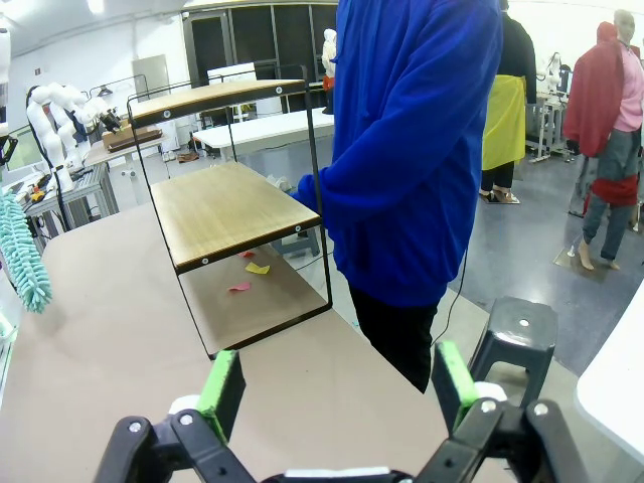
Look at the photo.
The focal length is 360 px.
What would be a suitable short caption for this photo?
A gripper's view of a robotics workspace

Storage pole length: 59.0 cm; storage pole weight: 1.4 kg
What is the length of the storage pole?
The storage pole is 59.0 cm long.

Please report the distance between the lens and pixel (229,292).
63.7 cm.

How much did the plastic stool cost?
Can't tell from the photo

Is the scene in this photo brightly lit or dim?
Brightly lit

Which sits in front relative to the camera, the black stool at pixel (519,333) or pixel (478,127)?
Pixel (478,127).

